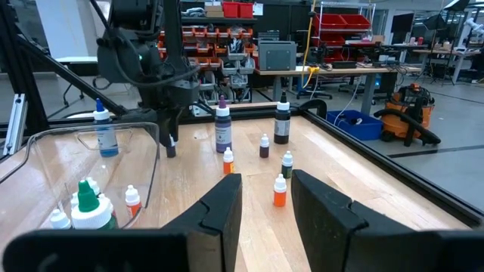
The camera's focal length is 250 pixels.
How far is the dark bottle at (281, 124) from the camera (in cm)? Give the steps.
Real size ≈ 12.1 cm
Edge pixels: (280, 144), (284, 92)
Size in pixels = √((284 - 280)² + (144 - 92)²) = 52 px
Depth = focal length × real size / size in pixels = 250 × 12.1 / 52 = 58.2 cm
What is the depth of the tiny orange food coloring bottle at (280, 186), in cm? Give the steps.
Real size ≈ 4.7 cm
Edge pixels: (280, 174), (280, 206)
Size in pixels = 206 - 174 = 32 px
Depth = focal length × real size / size in pixels = 250 × 4.7 / 32 = 36.7 cm
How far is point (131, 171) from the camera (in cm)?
45.0
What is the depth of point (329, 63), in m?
2.562
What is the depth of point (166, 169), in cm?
45.7
